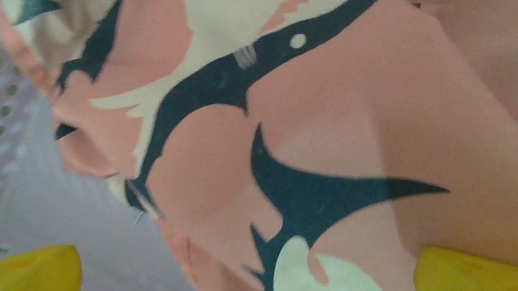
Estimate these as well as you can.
Operator: what sideways move puts the gripper in line with the pink cloth at pixel (313,106) (m)? Return JSON. Count left as positive.
Robot: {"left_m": -0.019}
Operator: distance camera the pink cloth at pixel (313,106)
I need it in m. Return JSON.
Robot: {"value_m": 0.101}
Operator: Up-down offset from the TCP line to the pink cloth at pixel (313,106), per the wrist camera (m)? Return JSON. Use signs: + is up.
Robot: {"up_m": 0.037}
